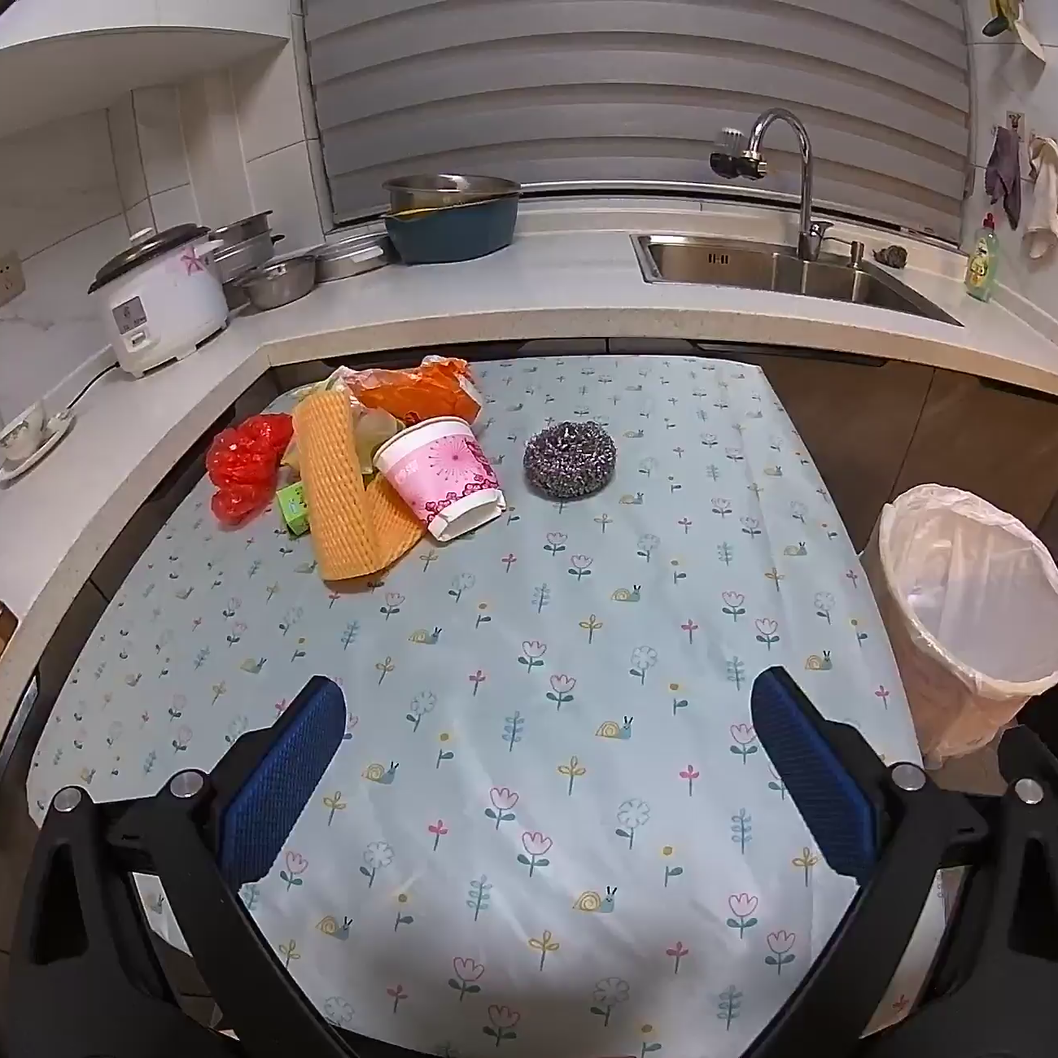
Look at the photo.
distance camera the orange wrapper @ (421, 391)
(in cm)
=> 38
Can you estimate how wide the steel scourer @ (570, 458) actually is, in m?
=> 0.08
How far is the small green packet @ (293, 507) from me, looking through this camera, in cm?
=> 40
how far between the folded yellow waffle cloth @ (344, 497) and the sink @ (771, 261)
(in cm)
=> 101
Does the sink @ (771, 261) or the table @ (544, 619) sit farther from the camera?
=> sink
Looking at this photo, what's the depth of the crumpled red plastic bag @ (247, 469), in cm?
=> 42
